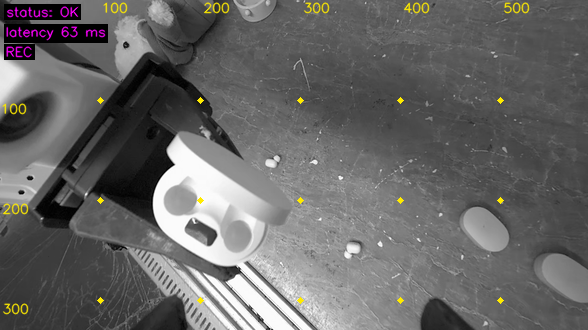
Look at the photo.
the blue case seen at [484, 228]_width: 4 centimeters.
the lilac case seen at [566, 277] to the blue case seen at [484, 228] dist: 10 centimeters.
